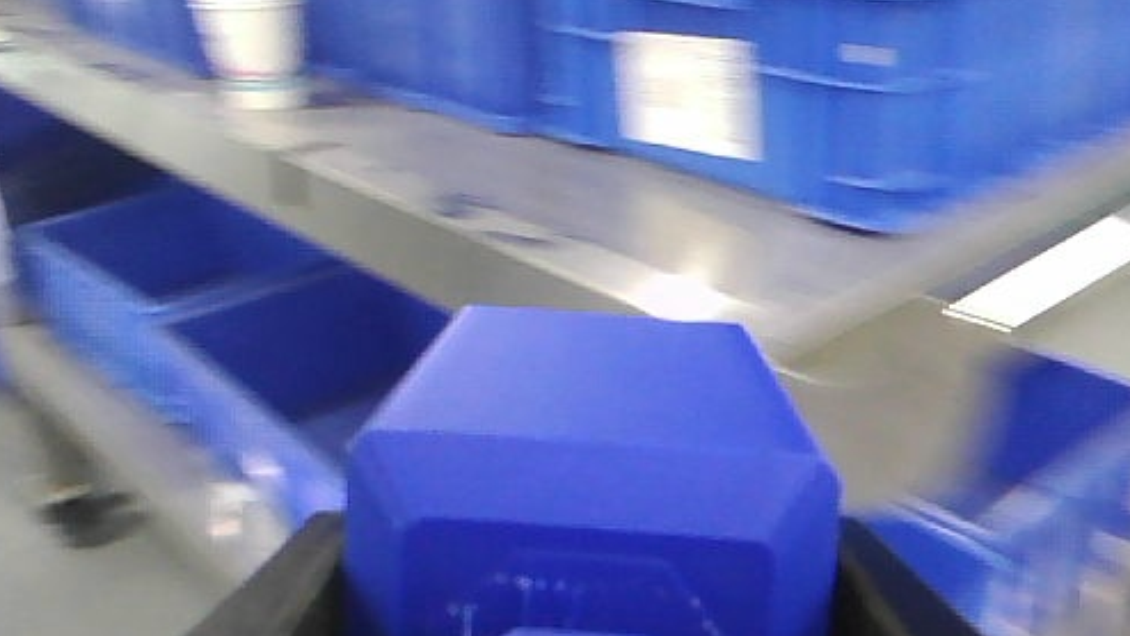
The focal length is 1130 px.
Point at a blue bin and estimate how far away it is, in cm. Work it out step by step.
Pixel: (593, 541)
Edges: (349, 599), (827, 614)
Size in pixels = sqrt((827 - 349)^2 + (614 - 599)^2) = 478 px
Real size ≈ 4.3 cm
Depth = focal length * real size / size in pixels = 1130 * 4.3 / 478 = 10.2 cm
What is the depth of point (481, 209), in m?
0.711
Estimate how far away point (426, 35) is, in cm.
92.4
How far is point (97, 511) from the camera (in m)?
1.902
